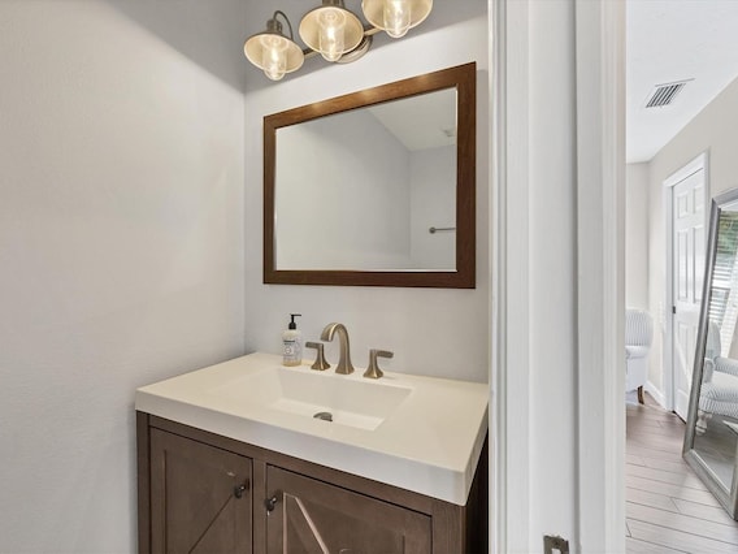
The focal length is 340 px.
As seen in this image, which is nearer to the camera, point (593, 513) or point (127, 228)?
point (593, 513)

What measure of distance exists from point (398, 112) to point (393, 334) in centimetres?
76

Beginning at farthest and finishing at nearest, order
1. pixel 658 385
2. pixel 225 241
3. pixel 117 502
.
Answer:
pixel 658 385
pixel 225 241
pixel 117 502

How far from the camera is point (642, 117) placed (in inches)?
88.7

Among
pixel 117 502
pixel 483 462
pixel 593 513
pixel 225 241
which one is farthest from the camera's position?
pixel 225 241

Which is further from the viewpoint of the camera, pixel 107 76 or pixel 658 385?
pixel 658 385

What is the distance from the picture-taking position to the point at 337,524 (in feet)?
2.36

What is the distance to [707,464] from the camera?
177 centimetres

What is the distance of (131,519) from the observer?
41.3 inches

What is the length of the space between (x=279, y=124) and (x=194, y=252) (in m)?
0.61

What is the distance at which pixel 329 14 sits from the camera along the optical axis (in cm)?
109

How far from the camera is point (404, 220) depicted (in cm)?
117

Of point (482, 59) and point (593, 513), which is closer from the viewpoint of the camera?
point (593, 513)

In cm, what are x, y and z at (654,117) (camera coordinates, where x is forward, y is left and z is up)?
(225, -185, 103)

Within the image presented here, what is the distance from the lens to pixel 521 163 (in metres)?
0.48

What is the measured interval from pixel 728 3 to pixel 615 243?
5.55 feet

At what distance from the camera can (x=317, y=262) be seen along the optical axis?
1.33 m

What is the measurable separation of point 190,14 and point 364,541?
170 cm

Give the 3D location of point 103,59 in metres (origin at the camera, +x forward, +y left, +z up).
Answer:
(0.97, 0.77, 0.63)

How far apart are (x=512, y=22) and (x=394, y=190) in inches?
29.1

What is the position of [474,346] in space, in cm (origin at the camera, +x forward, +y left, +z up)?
(106, -33, -21)

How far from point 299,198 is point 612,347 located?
1.18 meters

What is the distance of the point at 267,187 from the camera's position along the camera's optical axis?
141 cm
